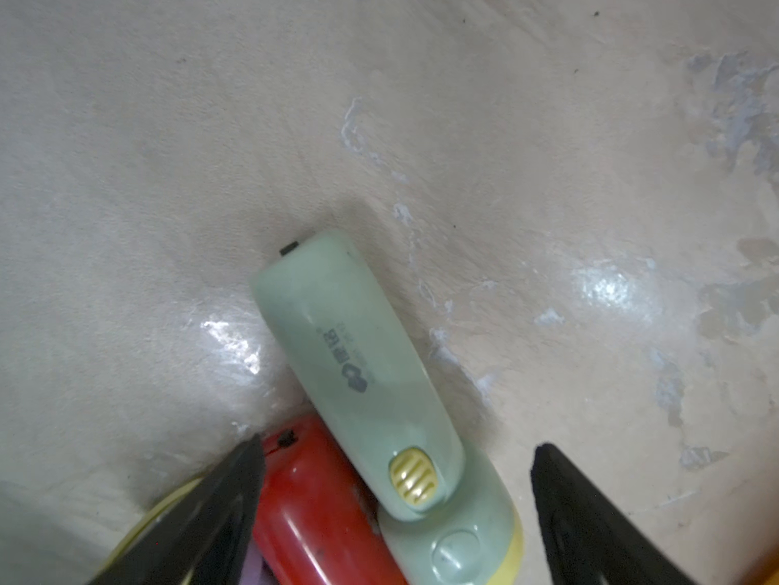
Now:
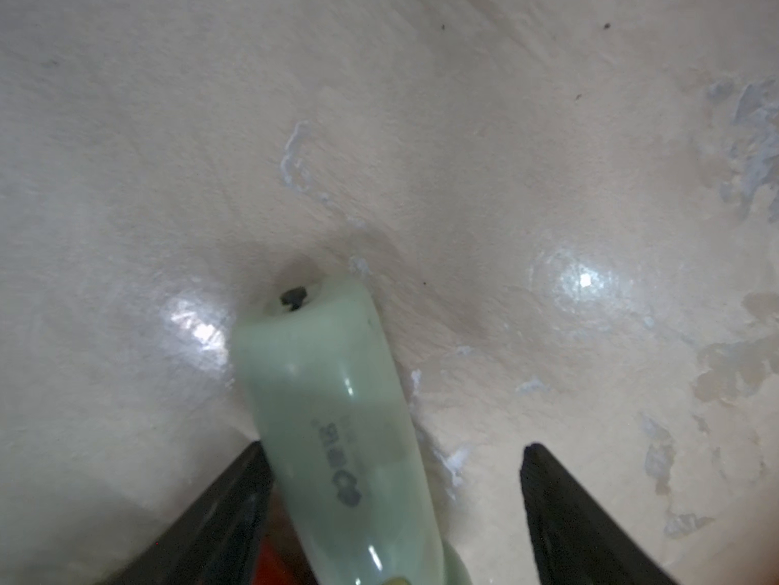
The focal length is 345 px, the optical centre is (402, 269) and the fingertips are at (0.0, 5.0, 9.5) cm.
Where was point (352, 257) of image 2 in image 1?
[396, 204]
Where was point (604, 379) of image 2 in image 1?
[613, 314]
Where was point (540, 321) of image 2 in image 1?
[553, 260]
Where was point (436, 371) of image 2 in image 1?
[466, 302]
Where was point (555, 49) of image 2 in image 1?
[554, 34]
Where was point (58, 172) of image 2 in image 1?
[182, 139]
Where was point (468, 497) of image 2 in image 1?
[496, 417]
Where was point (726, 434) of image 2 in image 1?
[732, 371]
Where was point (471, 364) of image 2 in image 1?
[495, 297]
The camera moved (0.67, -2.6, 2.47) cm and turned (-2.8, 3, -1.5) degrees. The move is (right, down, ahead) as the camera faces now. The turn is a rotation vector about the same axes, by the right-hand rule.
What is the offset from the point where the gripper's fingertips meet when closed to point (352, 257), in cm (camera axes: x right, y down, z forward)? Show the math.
Match in image 1: (396, 204)
Lens distortion: small
Without the rotation = (396, 204) rotated by (2.8, -3, 1.5) degrees = (380, 186)
Shift in y = 186 - 257 = -71 px
Pixels from centre = 186 - 269 = -83 px
Depth = (focal length * move down - pixels from centre * move ahead) / shift = (345 * (-2.6) - (-83) * 2.47) / (-71) = (-897 - (-205.01)) / (-71) = -691.99 / (-71) = 9.7 cm
Right of the camera = (x - centre x) * depth / focal length = (352 - 402) * 9.7 / 345 = -1.4 cm
Down from the camera = (y - centre y) * depth / focal length = (257 - 269) * 9.7 / 345 = -0.3 cm
Offset = (right, down, depth) - fingertips = (-1.4, -0.3, 9.7) - (0.0, 5.0, 9.5) = (-1.4, -5.3, 0.2) cm
If I closed now, would that point be between the fingertips? no
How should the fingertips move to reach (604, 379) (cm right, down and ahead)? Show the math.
Match in image 1: (613, 314)
Lens distortion: small
Without the rotation = (613, 314) rotated by (2.8, -3, 1.5) degrees = (587, 301)
Shift in y = 301 - 379 = -78 px
Pixels from centre = 301 - 269 = 32 px
Depth = (focal length * move down - pixels from centre * move ahead) / shift = (345 * (-2.6) - 32 * 2.47) / (-78) = (-897 - 79.04) / (-78) = -976.04 / (-78) = 12.5 cm
Right of the camera ≈ 7.4 cm
Down from the camera ≈ 3.8 cm
Offset = (right, down, depth) - fingertips = (7.4, 3.8, 12.5) - (0.0, 5.0, 9.5) = (7.4, -1.2, 3.0) cm
If I closed now, would that point be between the fingertips? no
